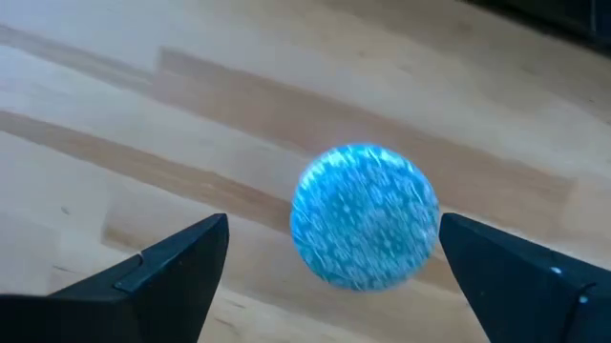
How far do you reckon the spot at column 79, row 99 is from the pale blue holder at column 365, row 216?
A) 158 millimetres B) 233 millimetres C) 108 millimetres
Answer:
A) 158 millimetres
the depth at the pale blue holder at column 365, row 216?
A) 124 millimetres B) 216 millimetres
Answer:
A) 124 millimetres
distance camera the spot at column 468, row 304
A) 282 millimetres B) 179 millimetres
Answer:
B) 179 millimetres
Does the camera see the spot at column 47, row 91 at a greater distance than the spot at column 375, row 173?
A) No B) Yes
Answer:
B) Yes
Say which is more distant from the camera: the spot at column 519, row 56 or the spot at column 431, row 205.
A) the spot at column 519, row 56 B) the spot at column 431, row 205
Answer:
A) the spot at column 519, row 56
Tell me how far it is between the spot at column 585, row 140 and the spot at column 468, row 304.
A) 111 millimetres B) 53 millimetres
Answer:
A) 111 millimetres
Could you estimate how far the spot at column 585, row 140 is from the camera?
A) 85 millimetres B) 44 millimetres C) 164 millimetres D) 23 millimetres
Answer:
C) 164 millimetres
